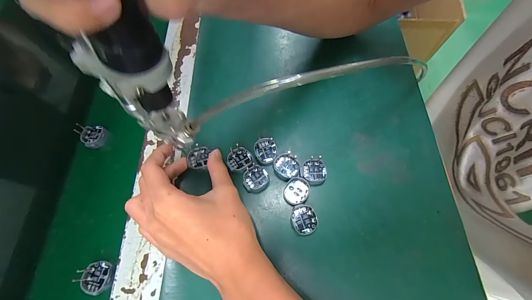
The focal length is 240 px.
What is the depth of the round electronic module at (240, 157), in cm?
26.6
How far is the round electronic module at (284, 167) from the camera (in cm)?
26.2
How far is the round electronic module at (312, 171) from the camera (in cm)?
26.0
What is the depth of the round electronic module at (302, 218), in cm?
24.1
